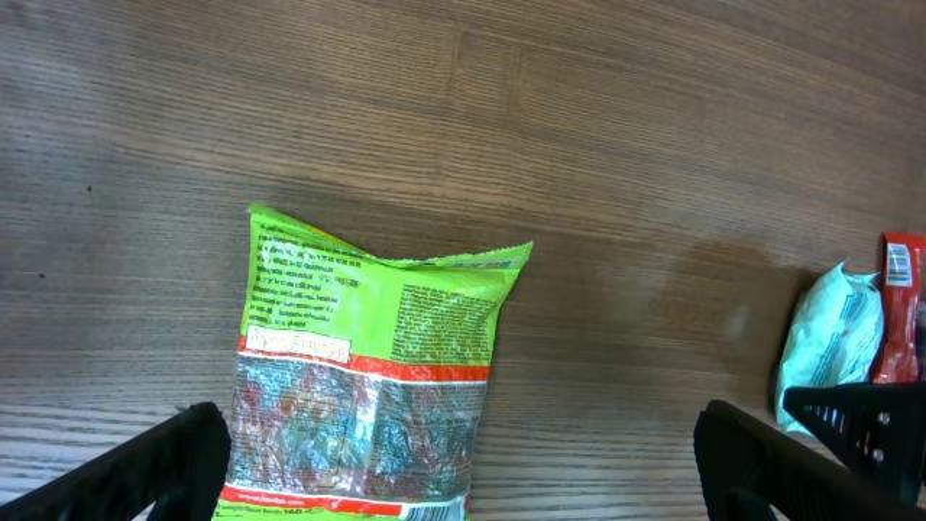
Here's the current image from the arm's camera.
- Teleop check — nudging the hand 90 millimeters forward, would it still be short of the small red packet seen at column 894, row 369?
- Yes
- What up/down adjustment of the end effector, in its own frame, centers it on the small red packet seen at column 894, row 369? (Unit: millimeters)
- 162 millimeters down
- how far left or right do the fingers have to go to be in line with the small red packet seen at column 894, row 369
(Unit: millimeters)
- 335 millimeters to the right
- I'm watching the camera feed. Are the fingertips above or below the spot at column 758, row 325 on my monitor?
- Below
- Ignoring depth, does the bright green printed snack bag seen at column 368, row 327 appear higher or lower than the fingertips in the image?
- Higher
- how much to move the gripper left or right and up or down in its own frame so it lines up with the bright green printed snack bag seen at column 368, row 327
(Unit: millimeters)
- 46 millimeters to the left, 57 millimeters down
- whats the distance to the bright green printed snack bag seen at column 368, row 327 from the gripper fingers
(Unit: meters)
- 0.141 meters
